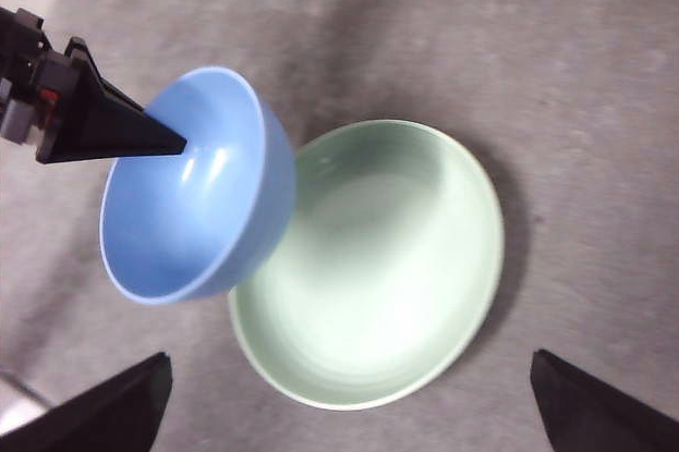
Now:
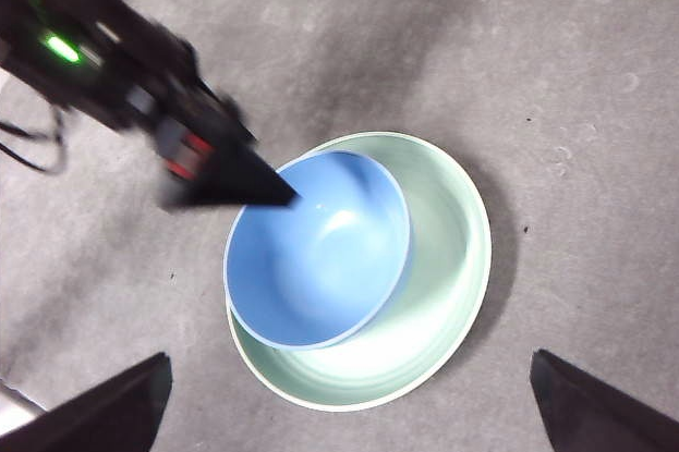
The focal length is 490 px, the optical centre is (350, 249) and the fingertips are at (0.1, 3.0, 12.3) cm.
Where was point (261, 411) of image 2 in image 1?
[266, 408]
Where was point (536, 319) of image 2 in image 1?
[549, 314]
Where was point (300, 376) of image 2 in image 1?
[305, 372]
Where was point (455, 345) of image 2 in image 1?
[463, 343]
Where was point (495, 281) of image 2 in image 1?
[506, 274]
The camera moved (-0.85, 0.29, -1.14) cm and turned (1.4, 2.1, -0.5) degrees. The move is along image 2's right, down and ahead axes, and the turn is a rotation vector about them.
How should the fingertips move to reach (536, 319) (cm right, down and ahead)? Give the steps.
Same point in image 1: (549, 314)
Lens distortion: small
Without the rotation = (549, 314) rotated by (-1.4, -2.1, 0.5) degrees = (528, 327)
Disparity in x = 528 - 536 = -8 px, too small to triangulate
Depth: about 29.8 cm
Right of the camera = (x - centre x) * depth / focal length = (536 - 350) * 29.8 / 490 = 11.3 cm
Down from the camera = (y - centre y) * depth / focal length = (319 - 249) * 29.8 / 490 = 4.3 cm
Offset = (right, down, depth) - fingertips = (11.3, 4.3, 29.8) - (0.1, 3.0, 12.3) = (11.2, 1.3, 17.5) cm
Is that point where the fingertips would close? no
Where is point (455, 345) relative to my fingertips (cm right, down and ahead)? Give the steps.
Same point in image 1: (463, 343)
Lens distortion: small
Without the rotation = (463, 343) rotated by (-1.4, -2.1, 0.5) degrees = (444, 356)
Disparity in x = 444 - 455 = -11 px
Pixels from centre = 444 - 350 = 94 px
Depth = (focal length * move right - pixels from centre * move ahead) / disparity = (490 * (-0.85) - 94 * (-1.14)) / (-11) = (-416.5 - (-107.16)) / (-11) = -309.34 / (-11) = 28.1 cm
Right of the camera = (x - centre x) * depth / focal length = (455 - 350) * 28.1 / 490 = 6.0 cm
Down from the camera = (y - centre y) * depth / focal length = (345 - 249) * 28.1 / 490 = 5.5 cm
Offset = (right, down, depth) - fingertips = (6.0, 5.5, 28.1) - (0.1, 3.0, 12.3) = (5.9, 2.5, 15.8) cm
Is that point where the fingertips would close? no
